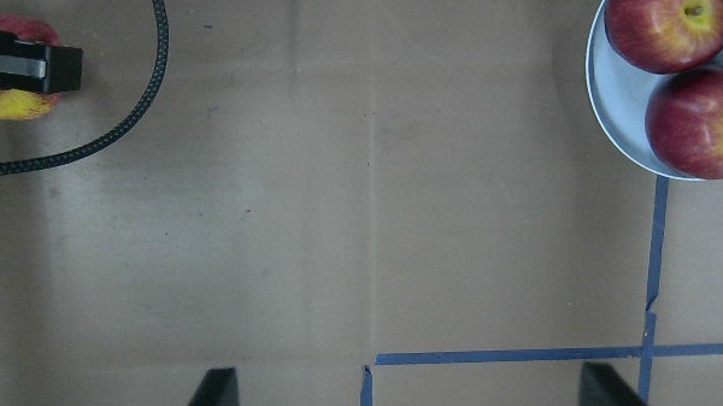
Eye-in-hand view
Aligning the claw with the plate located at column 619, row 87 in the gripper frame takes 18.2 cm to the right and 10.2 cm up.
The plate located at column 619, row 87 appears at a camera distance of 42.4 cm.
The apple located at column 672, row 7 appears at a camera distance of 35.2 cm.
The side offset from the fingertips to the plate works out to 18.2 cm to the right.
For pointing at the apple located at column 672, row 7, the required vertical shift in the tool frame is up.
